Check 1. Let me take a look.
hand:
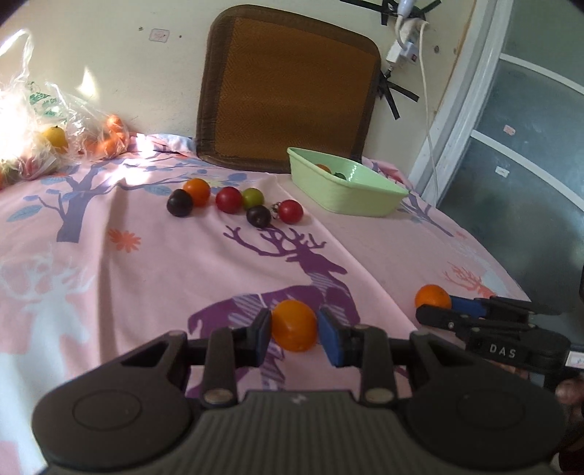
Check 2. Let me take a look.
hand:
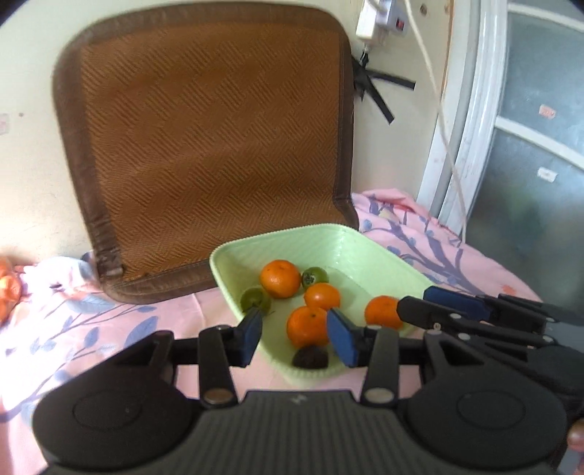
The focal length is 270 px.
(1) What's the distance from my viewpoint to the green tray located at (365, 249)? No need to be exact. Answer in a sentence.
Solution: The depth is 29 cm.
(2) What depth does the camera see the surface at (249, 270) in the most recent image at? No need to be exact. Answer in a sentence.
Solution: I'd say 28 cm.
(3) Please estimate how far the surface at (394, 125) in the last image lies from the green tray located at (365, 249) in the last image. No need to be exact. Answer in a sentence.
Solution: I get 28 cm.
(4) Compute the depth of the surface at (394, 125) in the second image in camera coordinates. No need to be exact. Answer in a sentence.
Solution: It's roughly 43 cm from the lens.
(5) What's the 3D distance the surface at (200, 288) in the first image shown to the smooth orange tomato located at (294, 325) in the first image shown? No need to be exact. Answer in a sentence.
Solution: It's about 8 cm.
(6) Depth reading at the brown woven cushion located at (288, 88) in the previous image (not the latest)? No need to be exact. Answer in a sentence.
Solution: It's 45 cm away.
